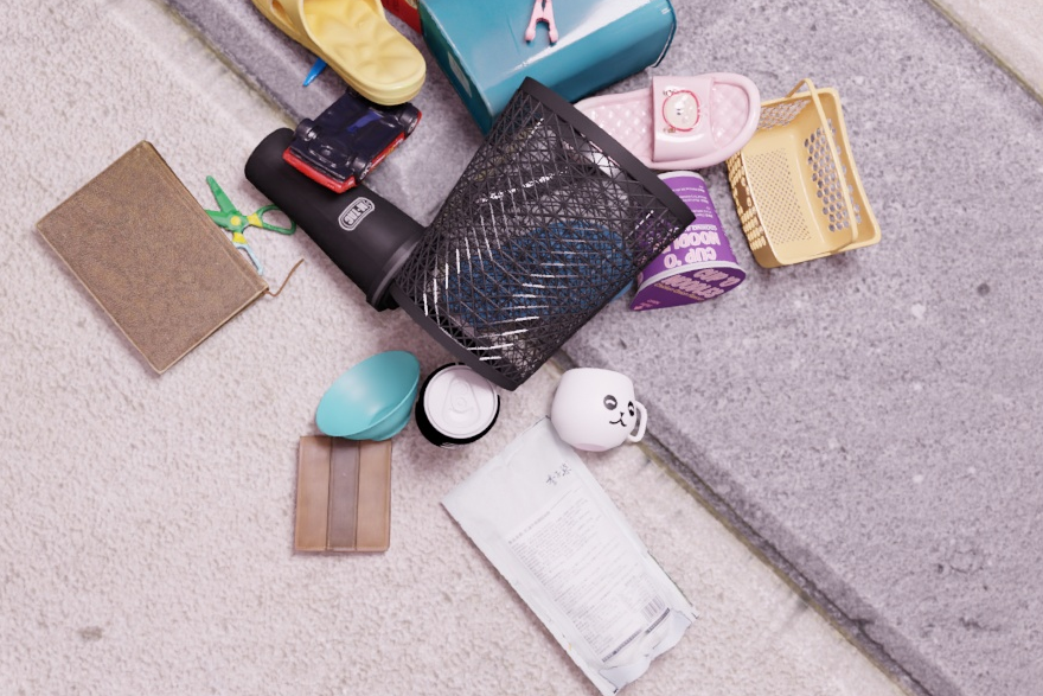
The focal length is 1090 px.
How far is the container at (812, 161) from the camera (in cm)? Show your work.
Endpoints: (800, 81), (852, 249)
Real size ≈ 19.4 cm
Apparent size = √((852 − 800)² + (249 − 81)²) = 176 px
Depth = focal length × real size ÷ apparent size = 1090 × 19.4 ÷ 176 = 120.1 cm
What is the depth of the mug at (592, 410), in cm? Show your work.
Endpoints: (549, 413), (648, 413)
Real size ≈ 10.6 cm
Apparent size = 648 − 549 = 99 px
Depth = focal length × real size ÷ apparent size = 1090 × 10.6 ÷ 99 = 116.7 cm
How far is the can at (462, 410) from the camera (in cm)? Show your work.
Endpoints: (415, 405), (500, 405)
Real size ≈ 8.6 cm
Apparent size = 500 − 415 = 85 px
Depth = focal length × real size ÷ apparent size = 1090 × 8.6 ÷ 85 = 110.3 cm
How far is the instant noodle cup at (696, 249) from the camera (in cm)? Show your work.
Endpoints: (683, 170), (683, 305)
Real size ≈ 14.9 cm
Apparent size = 305 − 170 = 135 px
Depth = focal length × real size ÷ apparent size = 1090 × 14.9 ÷ 135 = 120.3 cm
